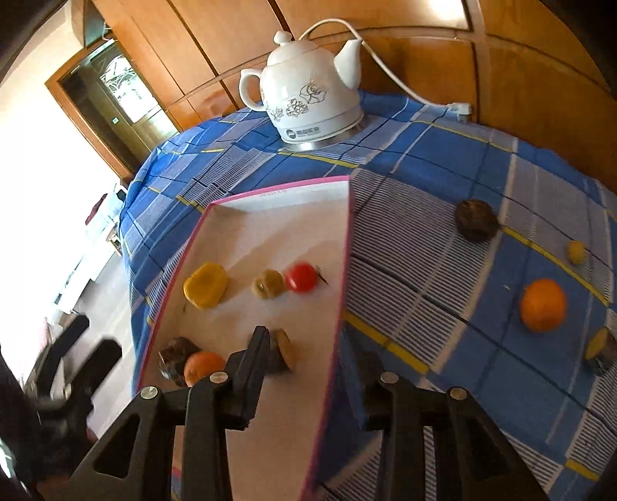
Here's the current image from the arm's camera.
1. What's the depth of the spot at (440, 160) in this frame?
22.6 centimetres
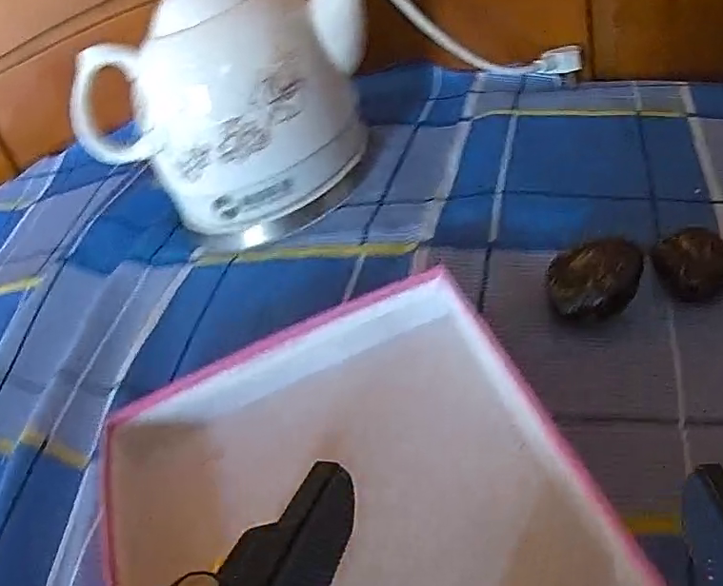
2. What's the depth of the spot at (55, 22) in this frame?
54.3 centimetres
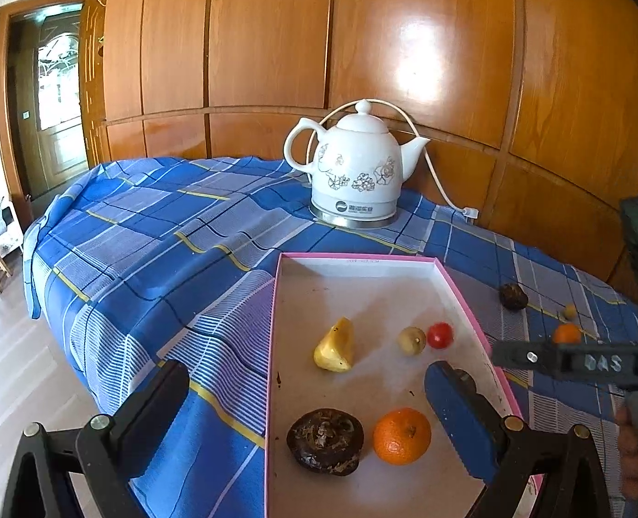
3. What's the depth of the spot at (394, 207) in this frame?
45.3 centimetres
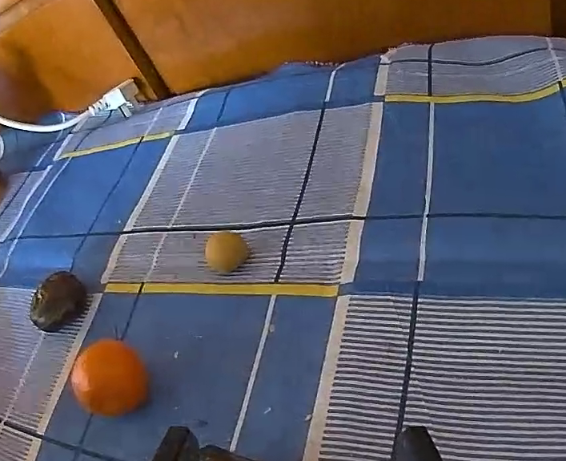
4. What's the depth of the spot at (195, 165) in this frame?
36.4 centimetres
